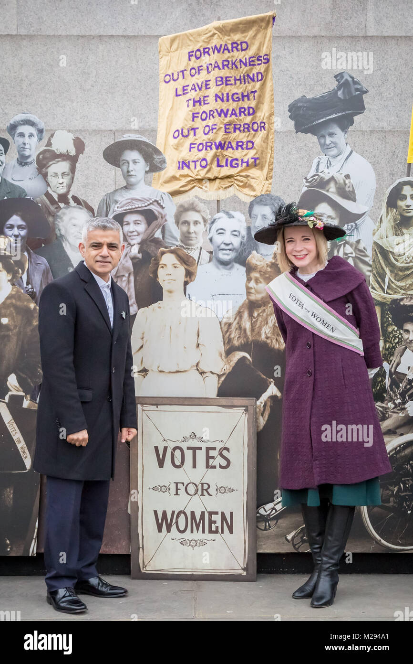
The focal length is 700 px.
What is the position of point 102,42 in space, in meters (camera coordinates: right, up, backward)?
(-0.66, 1.82, -4.39)

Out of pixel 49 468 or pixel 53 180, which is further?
pixel 53 180

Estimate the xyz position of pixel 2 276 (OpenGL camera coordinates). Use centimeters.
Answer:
(-128, 34, -435)

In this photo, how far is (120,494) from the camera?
4203 millimetres

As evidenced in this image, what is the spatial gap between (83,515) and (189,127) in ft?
7.50

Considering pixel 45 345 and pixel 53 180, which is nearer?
pixel 45 345

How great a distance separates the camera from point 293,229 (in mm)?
3742

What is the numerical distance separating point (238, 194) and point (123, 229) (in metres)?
0.76

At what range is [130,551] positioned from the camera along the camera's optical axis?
4.16 metres

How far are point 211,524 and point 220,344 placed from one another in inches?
42.2

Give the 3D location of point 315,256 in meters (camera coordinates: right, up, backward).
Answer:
(0.59, 0.41, -3.78)

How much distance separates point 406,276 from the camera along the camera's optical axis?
14.0ft

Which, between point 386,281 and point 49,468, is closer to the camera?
point 49,468

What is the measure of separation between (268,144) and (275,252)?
0.65m

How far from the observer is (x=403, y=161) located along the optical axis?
4.30 metres

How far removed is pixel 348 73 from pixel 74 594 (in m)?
3.40

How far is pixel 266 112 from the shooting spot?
4.07 meters

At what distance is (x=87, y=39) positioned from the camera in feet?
14.4

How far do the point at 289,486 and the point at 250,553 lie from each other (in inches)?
25.0

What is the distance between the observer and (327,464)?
11.7 feet

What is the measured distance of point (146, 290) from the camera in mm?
4332
